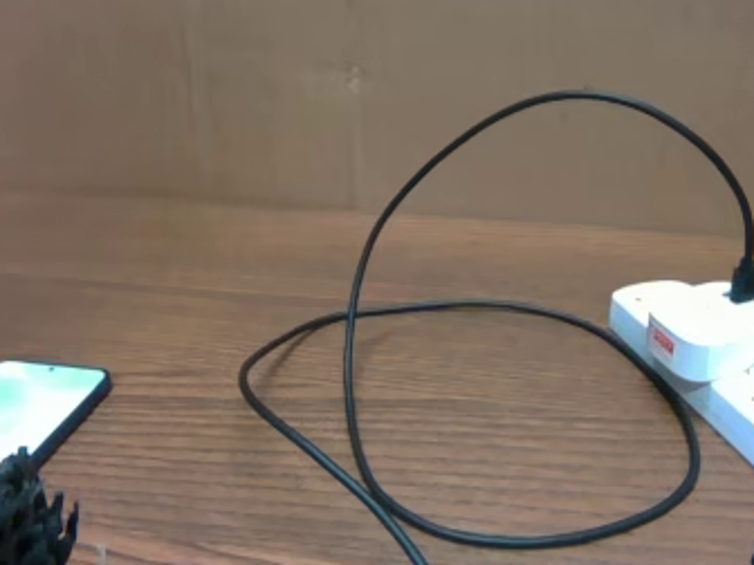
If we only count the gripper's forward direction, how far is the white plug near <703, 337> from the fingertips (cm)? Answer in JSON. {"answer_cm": 25.1}
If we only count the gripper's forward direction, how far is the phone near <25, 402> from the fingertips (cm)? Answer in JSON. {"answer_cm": 24.8}
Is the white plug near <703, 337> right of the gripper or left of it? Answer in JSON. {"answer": "right"}
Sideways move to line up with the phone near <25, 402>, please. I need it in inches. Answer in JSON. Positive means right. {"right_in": -8.7}
